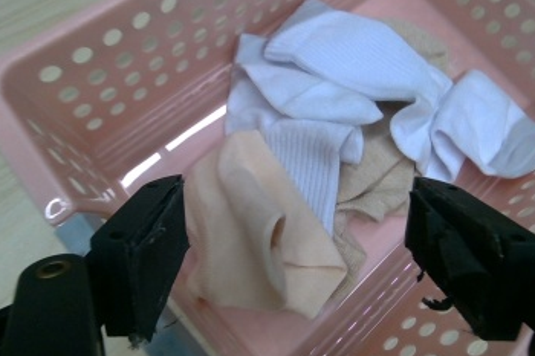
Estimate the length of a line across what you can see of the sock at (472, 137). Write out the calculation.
Real size ≈ 6.5 cm
Edge pixels: (441, 107), (515, 178)
Size in the image = √((515 − 441)² + (178 − 107)²) = 103 px
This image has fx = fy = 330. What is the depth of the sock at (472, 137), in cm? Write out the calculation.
Distance = focal length × real size ÷ size in the image = 330 × 6.5 ÷ 103 = 20.8 cm
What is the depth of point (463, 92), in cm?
22.8
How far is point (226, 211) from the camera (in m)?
0.16
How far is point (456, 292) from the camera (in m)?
0.08
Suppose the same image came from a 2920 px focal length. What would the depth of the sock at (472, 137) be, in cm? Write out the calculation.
Distance = focal length × real size ÷ size in the image = 2920 × 6.5 ÷ 103 = 184.3 cm
